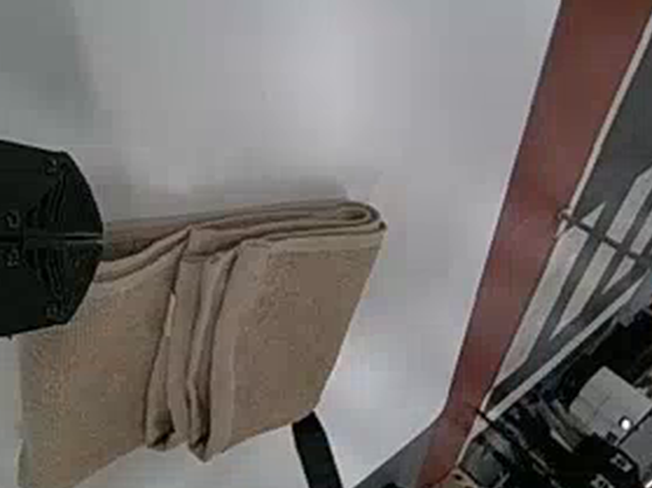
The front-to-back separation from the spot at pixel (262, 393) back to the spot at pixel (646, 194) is 4.20 meters.
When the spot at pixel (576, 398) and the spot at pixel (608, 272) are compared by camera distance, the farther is the spot at pixel (576, 398).
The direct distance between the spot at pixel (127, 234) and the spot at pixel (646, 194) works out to 5.14 meters.
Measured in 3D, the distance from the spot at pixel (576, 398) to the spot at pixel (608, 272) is 3.81 meters.
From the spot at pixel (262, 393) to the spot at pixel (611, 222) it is 4.66 meters.
